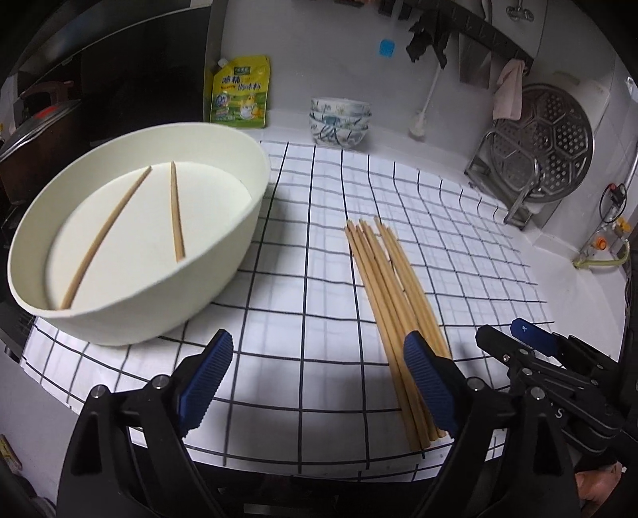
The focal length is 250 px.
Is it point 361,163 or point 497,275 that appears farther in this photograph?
point 361,163

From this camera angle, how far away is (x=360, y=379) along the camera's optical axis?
6.74 inches

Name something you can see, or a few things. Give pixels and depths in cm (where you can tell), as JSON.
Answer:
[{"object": "checked cloth", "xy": [319, 247], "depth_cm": 25.4}, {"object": "metal steamer rack", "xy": [558, 140]}, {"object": "yellow-green refill pouch", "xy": [239, 94], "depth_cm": 41.1}, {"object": "cream bowl", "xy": [223, 279], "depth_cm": 17.3}]

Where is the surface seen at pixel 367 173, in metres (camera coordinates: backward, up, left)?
(-0.385, 0.159, -0.083)

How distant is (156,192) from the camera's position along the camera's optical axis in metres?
0.23

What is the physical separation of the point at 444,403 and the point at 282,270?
18.2cm

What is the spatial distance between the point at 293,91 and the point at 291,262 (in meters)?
0.43

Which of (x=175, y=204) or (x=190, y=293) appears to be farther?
(x=175, y=204)

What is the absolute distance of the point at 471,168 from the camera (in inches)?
21.29

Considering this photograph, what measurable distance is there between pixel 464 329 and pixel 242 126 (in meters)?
0.54

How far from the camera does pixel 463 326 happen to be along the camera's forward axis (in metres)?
0.22

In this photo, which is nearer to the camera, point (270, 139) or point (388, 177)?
point (388, 177)

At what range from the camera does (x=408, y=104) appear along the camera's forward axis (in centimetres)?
44.9

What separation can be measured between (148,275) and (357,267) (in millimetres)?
197

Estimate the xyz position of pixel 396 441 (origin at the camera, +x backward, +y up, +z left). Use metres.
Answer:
(-0.140, -0.128, -0.058)

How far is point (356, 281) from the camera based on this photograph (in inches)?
9.22

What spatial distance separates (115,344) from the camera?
0.415ft

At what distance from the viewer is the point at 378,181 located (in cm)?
37.8
